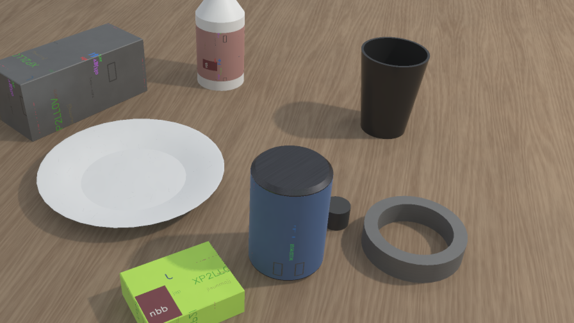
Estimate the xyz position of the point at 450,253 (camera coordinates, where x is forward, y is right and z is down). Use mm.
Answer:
(601, 157, 88)

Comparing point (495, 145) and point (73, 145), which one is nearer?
point (73, 145)

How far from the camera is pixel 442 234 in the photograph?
0.65 m

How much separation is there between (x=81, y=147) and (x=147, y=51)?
284mm

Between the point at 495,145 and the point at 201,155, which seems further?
the point at 495,145

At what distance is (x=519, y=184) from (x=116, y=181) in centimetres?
46.5

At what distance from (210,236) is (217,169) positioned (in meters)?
0.09

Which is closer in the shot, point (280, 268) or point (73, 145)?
point (280, 268)

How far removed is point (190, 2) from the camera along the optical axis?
1.14 metres

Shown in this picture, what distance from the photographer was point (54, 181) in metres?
0.67

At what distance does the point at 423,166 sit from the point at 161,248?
1.085 feet

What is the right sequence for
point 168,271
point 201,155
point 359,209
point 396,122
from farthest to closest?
point 396,122, point 201,155, point 359,209, point 168,271

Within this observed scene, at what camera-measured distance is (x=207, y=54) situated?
2.794 ft

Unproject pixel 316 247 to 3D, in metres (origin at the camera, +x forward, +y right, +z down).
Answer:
(0.578, 0.027, 0.080)

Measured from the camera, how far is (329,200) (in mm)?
564

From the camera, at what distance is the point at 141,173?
0.71m

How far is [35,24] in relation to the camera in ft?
3.37

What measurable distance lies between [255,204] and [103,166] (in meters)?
0.25

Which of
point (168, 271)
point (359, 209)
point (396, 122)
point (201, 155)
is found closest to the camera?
point (168, 271)

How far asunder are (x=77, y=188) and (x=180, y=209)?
0.12 m

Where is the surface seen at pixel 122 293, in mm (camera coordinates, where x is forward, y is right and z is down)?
(566, -148, 119)

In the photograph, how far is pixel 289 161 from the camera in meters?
0.56

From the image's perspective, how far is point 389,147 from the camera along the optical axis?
0.79 meters
